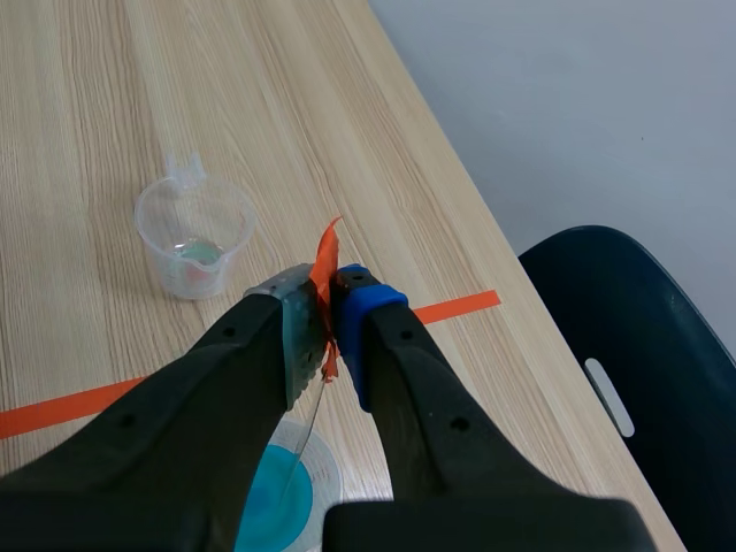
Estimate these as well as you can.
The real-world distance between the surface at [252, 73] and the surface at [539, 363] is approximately 54 centimeters.
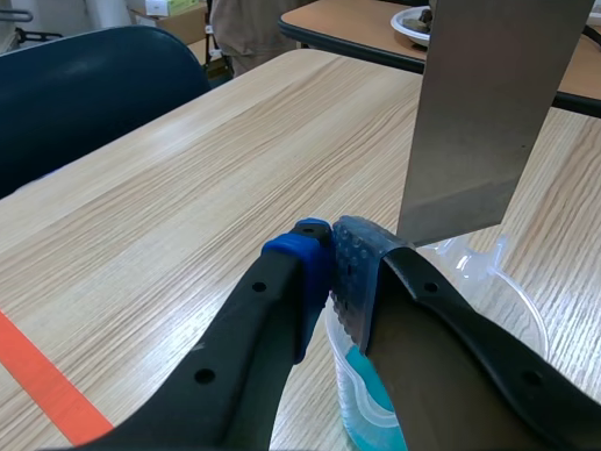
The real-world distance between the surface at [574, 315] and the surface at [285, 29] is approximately 64 centimeters.
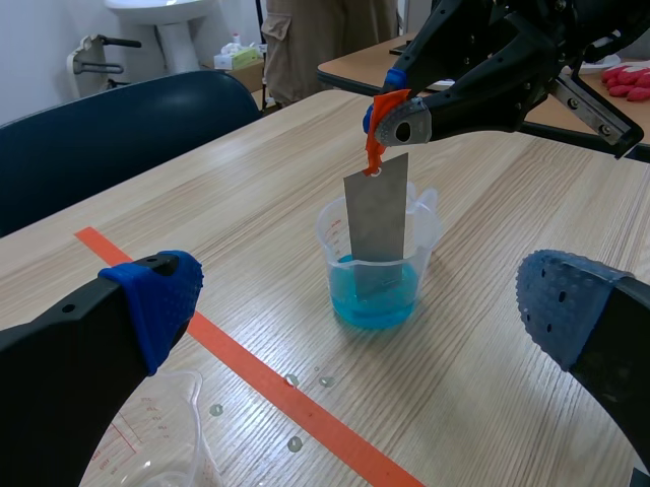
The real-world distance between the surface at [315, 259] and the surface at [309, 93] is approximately 91 centimeters.
